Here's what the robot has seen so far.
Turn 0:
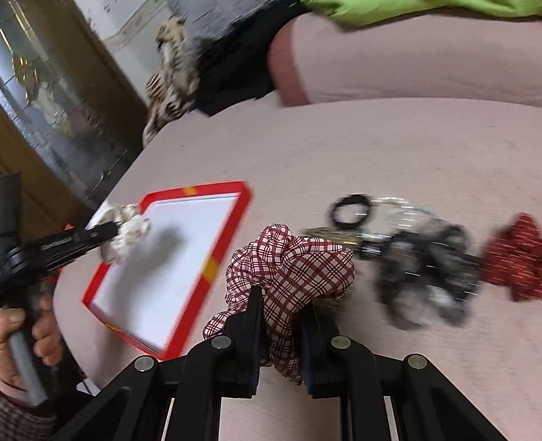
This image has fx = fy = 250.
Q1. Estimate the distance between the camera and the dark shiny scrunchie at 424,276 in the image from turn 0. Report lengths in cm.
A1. 16.8

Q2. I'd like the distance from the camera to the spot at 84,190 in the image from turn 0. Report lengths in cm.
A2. 92.3

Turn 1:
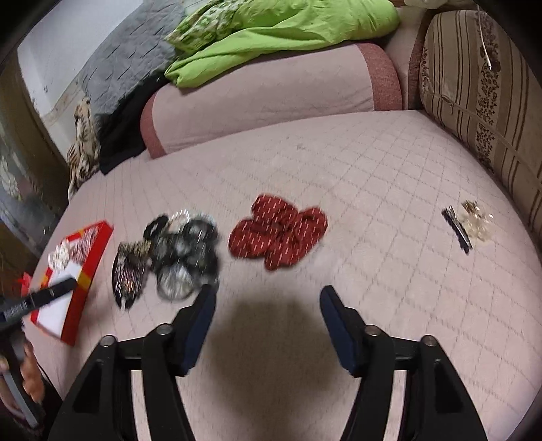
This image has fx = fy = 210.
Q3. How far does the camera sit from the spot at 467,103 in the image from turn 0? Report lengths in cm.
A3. 32.4

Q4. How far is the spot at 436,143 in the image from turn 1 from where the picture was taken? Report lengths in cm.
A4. 27.2

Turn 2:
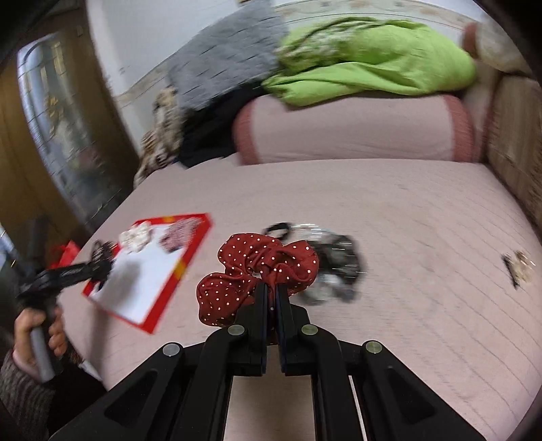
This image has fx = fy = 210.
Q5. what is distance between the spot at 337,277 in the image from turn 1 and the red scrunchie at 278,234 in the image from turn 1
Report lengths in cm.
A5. 7.1

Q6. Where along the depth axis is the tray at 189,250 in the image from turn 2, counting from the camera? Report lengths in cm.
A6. 36.0

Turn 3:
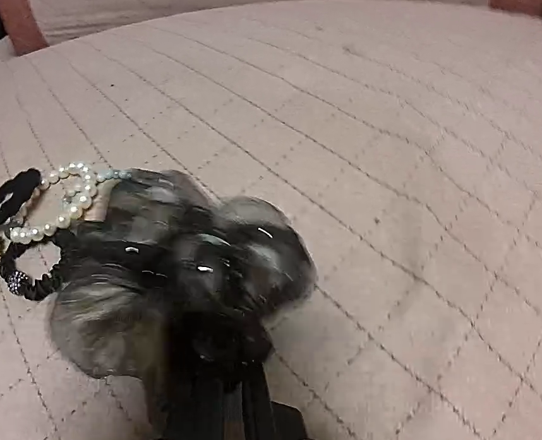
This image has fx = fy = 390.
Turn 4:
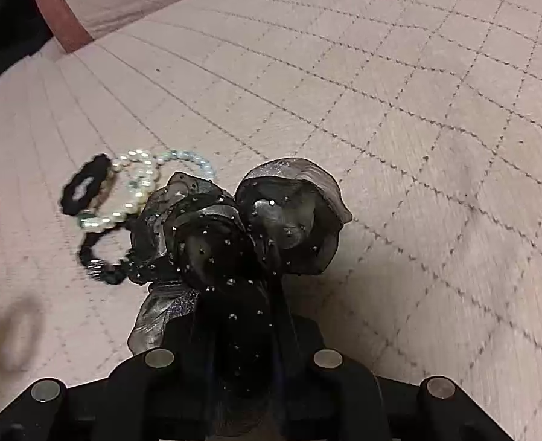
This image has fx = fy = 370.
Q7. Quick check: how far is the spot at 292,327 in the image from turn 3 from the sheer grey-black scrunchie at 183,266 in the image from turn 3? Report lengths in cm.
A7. 7.3

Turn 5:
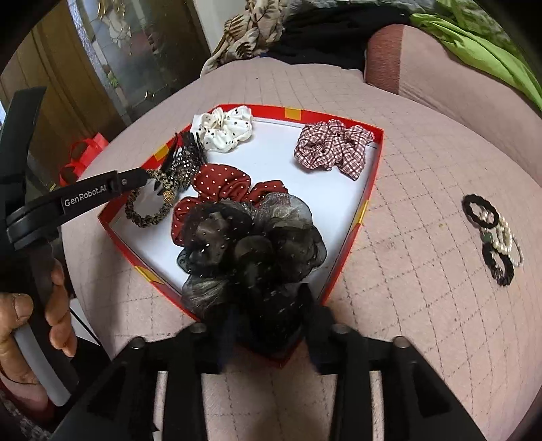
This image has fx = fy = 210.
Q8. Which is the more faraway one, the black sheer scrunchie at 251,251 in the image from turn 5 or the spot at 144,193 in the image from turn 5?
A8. spot at 144,193 in the image from turn 5

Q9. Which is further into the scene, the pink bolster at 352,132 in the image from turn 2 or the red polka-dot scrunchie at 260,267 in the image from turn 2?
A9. pink bolster

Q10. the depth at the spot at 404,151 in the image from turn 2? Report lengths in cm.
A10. 45.6

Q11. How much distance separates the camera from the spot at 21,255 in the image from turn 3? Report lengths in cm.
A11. 20.2

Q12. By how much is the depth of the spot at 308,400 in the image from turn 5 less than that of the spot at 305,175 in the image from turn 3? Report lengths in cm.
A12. 10.6

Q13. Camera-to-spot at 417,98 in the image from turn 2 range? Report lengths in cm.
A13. 37.4

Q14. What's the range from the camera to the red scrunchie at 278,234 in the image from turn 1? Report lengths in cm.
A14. 20.7

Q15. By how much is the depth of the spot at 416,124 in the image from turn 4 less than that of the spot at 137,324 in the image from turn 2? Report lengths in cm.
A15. 8.5

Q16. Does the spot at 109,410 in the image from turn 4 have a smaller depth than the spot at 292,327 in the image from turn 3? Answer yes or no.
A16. Yes.

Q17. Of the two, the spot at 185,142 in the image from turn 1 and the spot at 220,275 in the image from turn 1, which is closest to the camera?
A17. spot at 220,275 in the image from turn 1

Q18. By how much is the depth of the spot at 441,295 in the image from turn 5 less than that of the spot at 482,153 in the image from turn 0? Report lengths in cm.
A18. 11.9

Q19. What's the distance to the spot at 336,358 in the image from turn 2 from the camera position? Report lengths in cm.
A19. 6.1

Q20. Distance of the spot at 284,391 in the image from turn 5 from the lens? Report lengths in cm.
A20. 11.3

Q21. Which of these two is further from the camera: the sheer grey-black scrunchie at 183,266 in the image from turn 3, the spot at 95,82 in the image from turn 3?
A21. spot at 95,82 in the image from turn 3

